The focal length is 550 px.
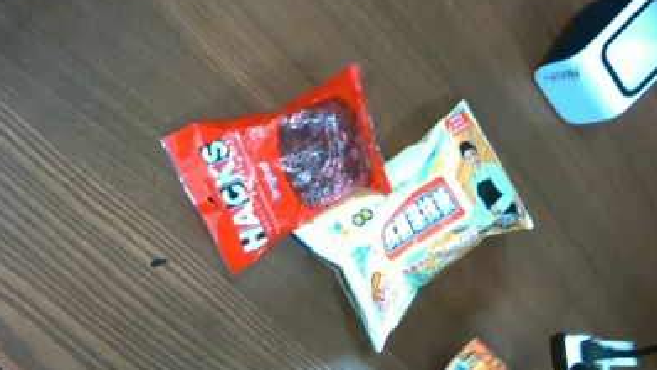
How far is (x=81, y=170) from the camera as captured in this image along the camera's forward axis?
1.214 feet

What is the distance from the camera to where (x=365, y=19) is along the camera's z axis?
1.578 ft

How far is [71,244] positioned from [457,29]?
15.50 inches

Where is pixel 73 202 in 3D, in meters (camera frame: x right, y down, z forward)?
(-0.178, 0.012, 0.368)

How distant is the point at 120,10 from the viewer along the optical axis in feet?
1.238

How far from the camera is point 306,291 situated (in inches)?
18.42

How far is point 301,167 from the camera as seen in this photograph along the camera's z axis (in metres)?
0.416

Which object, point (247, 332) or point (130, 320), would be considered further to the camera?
point (247, 332)

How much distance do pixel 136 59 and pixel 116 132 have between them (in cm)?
5.4

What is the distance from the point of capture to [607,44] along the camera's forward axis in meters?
0.542

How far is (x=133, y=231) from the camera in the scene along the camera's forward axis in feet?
1.282

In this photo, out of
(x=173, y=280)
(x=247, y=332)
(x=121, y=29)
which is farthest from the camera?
(x=247, y=332)

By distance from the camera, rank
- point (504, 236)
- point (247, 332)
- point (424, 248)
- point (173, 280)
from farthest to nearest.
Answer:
point (504, 236) > point (424, 248) > point (247, 332) > point (173, 280)

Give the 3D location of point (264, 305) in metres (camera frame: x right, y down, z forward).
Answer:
(-0.053, 0.100, 0.448)

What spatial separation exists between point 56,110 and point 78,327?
6.04 inches

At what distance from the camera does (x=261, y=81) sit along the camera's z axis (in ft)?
1.425

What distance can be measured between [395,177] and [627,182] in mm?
367

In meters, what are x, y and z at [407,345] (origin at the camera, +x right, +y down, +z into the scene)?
(0.075, 0.155, 0.528)

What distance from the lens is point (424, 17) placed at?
20.18 inches

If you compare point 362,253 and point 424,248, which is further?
point 424,248

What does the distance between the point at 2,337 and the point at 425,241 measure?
0.341 metres

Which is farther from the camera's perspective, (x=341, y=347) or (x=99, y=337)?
(x=341, y=347)

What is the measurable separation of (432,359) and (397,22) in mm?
324
